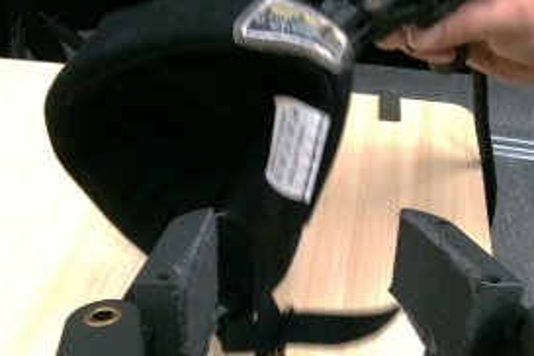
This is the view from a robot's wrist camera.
Edge to edge, how wide is the white care label? Reply in plain English.

About 0.9 inches across.

Before I go further, how long is the white care label? Reply in plain English.

Roughly 1.6 inches.

